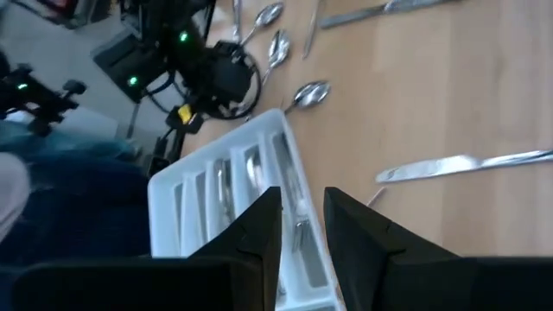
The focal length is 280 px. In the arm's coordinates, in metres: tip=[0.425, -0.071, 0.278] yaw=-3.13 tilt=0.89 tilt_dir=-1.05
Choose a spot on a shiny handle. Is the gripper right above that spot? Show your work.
Shiny handle: at (527, 156)
Spot straight below the gripper: (405, 246)
Error right in the picture ~ 0.133 m
Error up in the picture ~ 0.084 m
Picture right, in the arm's axes = (cos(yaw), sin(yaw)) = (cos(-3.13), sin(-3.13)) = (-1.000, -0.012)
Picture up, in the arm's axes = (-sin(yaw), cos(yaw)) = (0.012, -1.000)
Move = error right * picture right + error up * picture up = 0.133 * (-1.000, -0.012) + 0.084 * (0.012, -1.000) = (-0.132, -0.086) m
Target = tip + move = (0.425, -0.071) + (-0.132, -0.086) = (0.293, -0.157) m
Length of the move = sqrt((-0.132)**2 + (-0.086)**2) = 0.158 m
Lined up (within 0.02 m)? 0.158 >= 0.02, so no
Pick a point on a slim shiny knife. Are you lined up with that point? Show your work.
Slim shiny knife: at (461, 163)
Spot straight below the gripper: (405, 246)
Error right in the picture ~ 0.075 m
Error up in the picture ~ 0.087 m
Picture right, in the arm's axes = (cos(yaw), sin(yaw)) = (cos(-3.13), sin(-3.13)) = (-1.000, -0.012)
Picture up, in the arm's axes = (-sin(yaw), cos(yaw)) = (0.012, -1.000)
Move = error right * picture right + error up * picture up = 0.075 * (-1.000, -0.012) + 0.087 * (0.012, -1.000) = (-0.074, -0.088) m
Target = tip + move = (0.425, -0.071) + (-0.074, -0.088) = (0.351, -0.159) m
Length of the move = sqrt((-0.074)**2 + (-0.088)**2) = 0.115 m
Lined up (within 0.02 m)? 0.115 >= 0.02, so no
